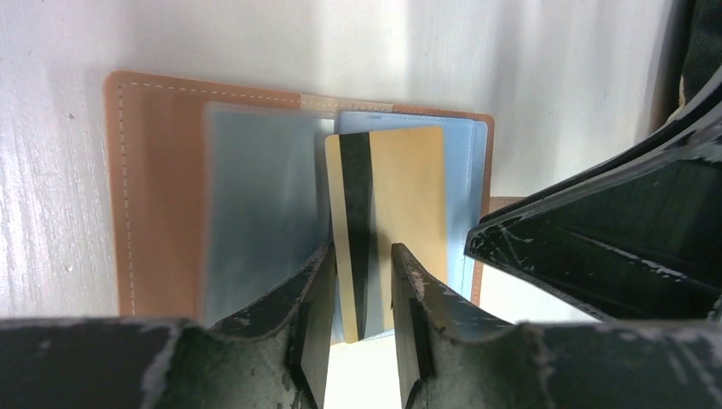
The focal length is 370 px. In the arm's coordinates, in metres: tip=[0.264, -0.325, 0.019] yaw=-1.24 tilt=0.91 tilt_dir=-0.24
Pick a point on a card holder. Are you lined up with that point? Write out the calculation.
Card holder: at (163, 196)
Spot straight below the gripper: (360, 251)
Error right in the image ≈ -0.068 m
Error up in the image ≈ 0.027 m
Image right, in the arm's axes = (cos(yaw), sin(yaw)) = (cos(-1.24), sin(-1.24)) = (0.325, -0.946)
Image up, in the arm's axes = (-sin(yaw), cos(yaw)) = (0.946, 0.325)
Move = error right · image right + error up · image up = -0.068 · (0.325, -0.946) + 0.027 · (0.946, 0.325) = (0.003, 0.073) m
Goal = tip + move = (0.264, -0.325) + (0.003, 0.073) = (0.267, -0.252) m
Distance to move = √(0.003² + 0.073²) = 0.073 m
Lined up (within 0.02 m)? 0.073 ≥ 0.02, so no
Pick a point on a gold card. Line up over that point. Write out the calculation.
Gold card: at (409, 196)
Spot straight below the gripper: (360, 251)
Error right in the image ≈ 0.025 m
Error up in the image ≈ 0.020 m
Image right, in the arm's axes = (cos(yaw), sin(yaw)) = (cos(-1.24), sin(-1.24)) = (0.325, -0.946)
Image up, in the arm's axes = (-sin(yaw), cos(yaw)) = (0.946, 0.325)
Move = error right · image right + error up · image up = 0.025 · (0.325, -0.946) + 0.020 · (0.946, 0.325) = (0.027, -0.017) m
Goal = tip + move = (0.264, -0.325) + (0.027, -0.017) = (0.291, -0.342) m
Distance to move = √(0.027² + (-0.017)²) = 0.032 m
Lined up to begin with (within 0.02 m)? 0.032 ≥ 0.02, so no
